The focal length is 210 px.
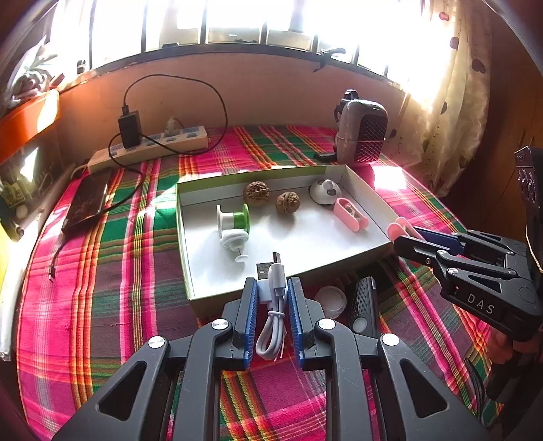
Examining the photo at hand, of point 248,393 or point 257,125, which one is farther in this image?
point 257,125

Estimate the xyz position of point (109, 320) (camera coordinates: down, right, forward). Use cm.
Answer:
(8.1, -14.6, 13.3)

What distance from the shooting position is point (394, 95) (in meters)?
0.518

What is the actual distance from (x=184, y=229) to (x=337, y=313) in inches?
6.84

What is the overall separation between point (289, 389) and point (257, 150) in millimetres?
373

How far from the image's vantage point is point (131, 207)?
0.234 m

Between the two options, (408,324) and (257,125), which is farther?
(257,125)

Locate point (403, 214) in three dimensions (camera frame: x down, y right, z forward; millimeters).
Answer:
(-25, 209, 286)

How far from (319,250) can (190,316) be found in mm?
142

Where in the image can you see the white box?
(217,292)

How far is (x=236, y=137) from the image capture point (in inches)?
16.34

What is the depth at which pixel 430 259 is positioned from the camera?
4.73 inches

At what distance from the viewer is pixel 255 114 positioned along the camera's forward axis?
0.467 meters

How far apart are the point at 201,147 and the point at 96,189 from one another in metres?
0.207

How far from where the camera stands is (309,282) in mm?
173

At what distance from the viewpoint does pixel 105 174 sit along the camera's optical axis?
10.68 inches

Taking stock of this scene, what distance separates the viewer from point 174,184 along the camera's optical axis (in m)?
0.272

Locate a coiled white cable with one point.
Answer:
(273, 312)

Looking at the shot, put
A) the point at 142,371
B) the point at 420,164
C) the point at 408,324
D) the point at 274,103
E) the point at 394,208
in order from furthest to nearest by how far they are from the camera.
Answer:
the point at 420,164 → the point at 274,103 → the point at 394,208 → the point at 408,324 → the point at 142,371
